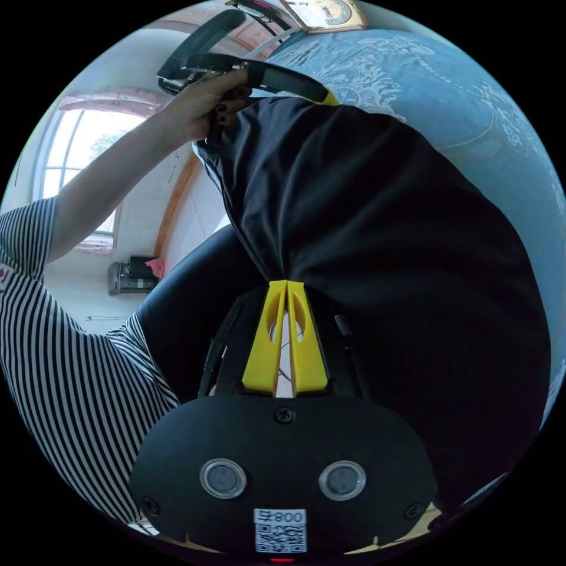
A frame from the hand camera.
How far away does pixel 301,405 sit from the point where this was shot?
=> Depth: 4.6 centimetres.
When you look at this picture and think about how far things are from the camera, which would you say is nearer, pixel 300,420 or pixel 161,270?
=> It's pixel 300,420.
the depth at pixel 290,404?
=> Estimated at 4.7 centimetres.
